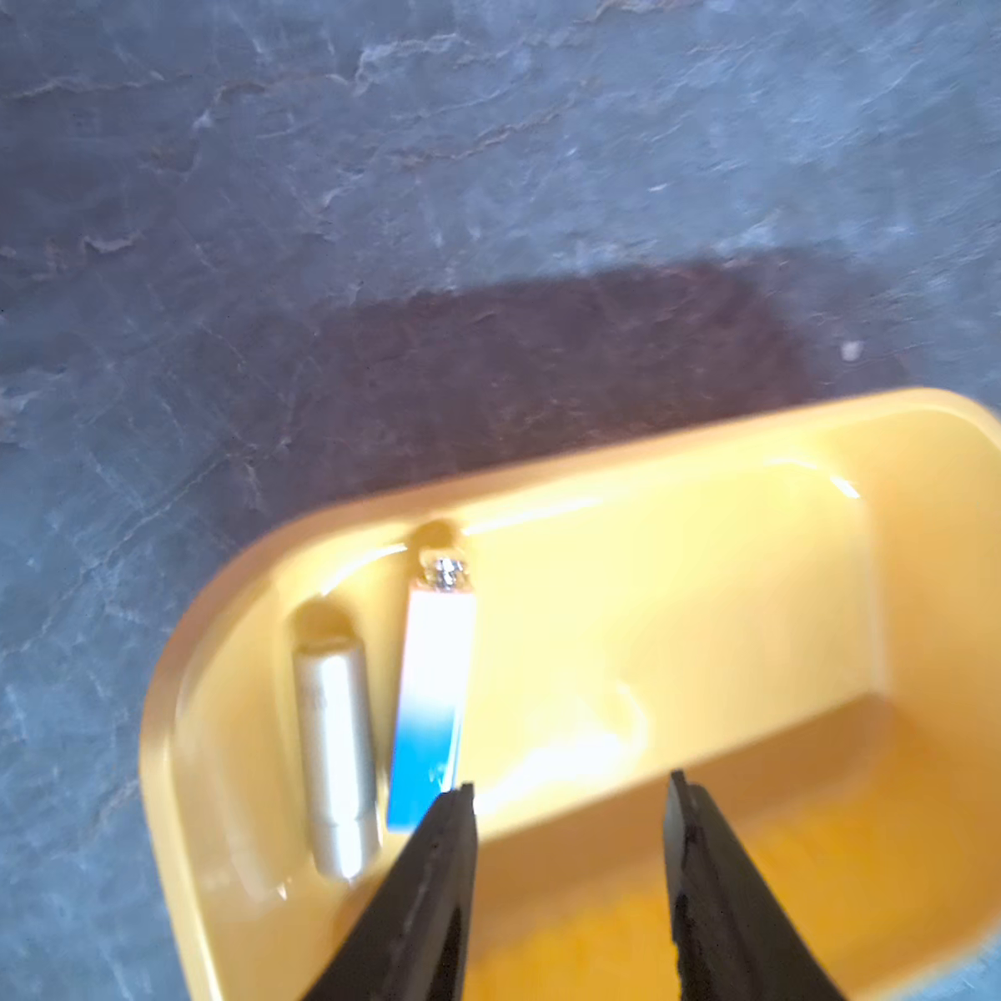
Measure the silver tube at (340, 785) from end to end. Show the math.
Physical size ~ 6.7 cm
Edge pixels: (328, 649), (349, 879)
Size in the image = sqrt((349 - 328)**2 + (879 - 649)**2) = 231 px
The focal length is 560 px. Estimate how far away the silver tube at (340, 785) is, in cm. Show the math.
Depth = focal length * physical size / size in the image = 560 * 6.7 / 231 = 16.2 cm
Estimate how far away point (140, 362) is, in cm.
16.7
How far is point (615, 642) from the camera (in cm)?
20.6
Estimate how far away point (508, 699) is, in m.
0.20
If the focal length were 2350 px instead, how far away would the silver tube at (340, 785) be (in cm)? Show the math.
Depth = focal length * physical size / size in the image = 2350 * 6.7 / 231 = 68.2 cm
